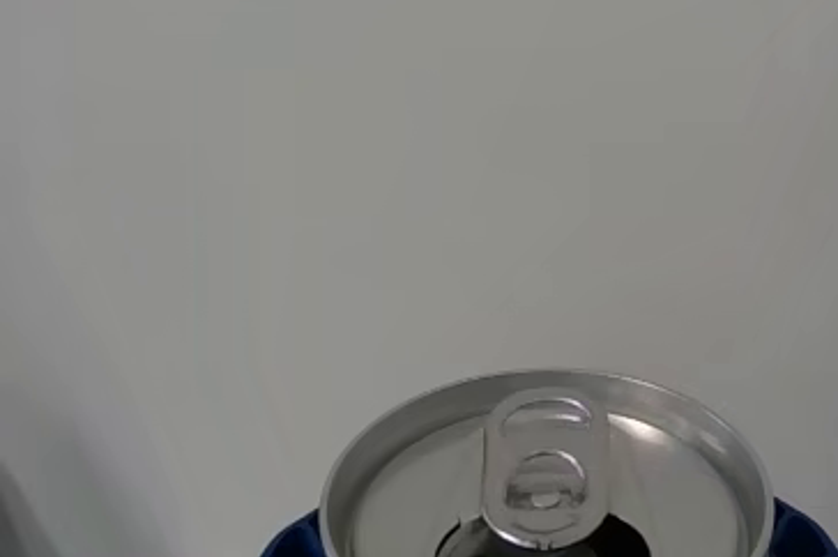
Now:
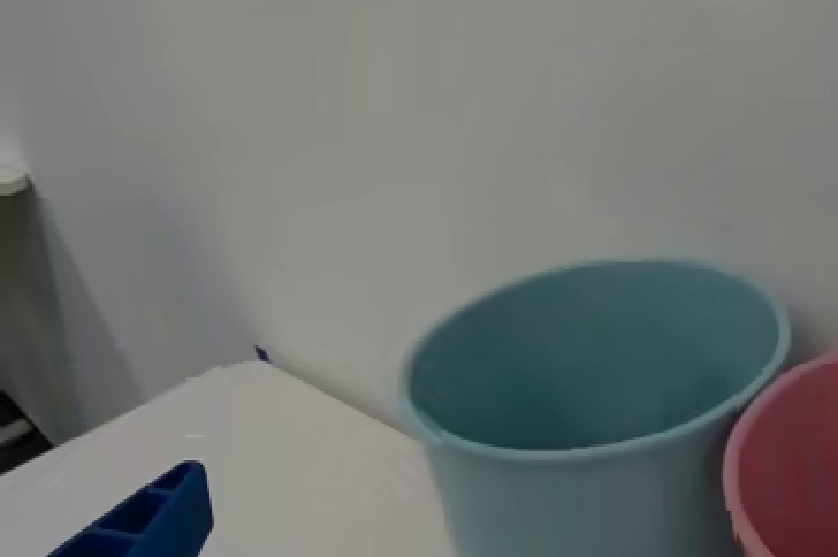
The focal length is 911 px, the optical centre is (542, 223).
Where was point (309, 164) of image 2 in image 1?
[215, 453]
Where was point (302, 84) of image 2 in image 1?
[185, 359]
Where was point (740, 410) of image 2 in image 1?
out of view
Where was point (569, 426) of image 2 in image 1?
out of view
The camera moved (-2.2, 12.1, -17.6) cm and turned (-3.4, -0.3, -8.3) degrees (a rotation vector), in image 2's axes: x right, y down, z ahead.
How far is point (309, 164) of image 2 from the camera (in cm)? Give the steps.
Match in image 1: (215, 453)
Lens distortion: small
Without the rotation = (215, 453) rotated by (3.4, 0.3, 8.3) degrees = (199, 348)
Parallax in y = 348 - 164 = 184 px
Pixels from centre = 348 - 223 = 125 px
Depth = (focal length * move down - pixels from centre * move ahead) / parallax = (911 * 12.1 - 125 * (-17.6)) / 184 = (11023.1 - (-2200)) / 184 = 13223.1 / 184 = 71.9 cm
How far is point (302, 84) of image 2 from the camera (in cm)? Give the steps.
Match in image 1: (185, 359)
Lens distortion: small
Without the rotation = (185, 359) rotated by (3.4, 0.3, 8.3) degrees = (181, 252)
Parallax in y = 252 - 84 = 168 px
Pixels from centre = 252 - 223 = 29 px
Depth = (focal length * move down - pixels from centre * move ahead) / parallax = (911 * 12.1 - 29 * (-17.6)) / 168 = (11023.1 - (-510.4)) / 168 = 11533.5 / 168 = 68.7 cm
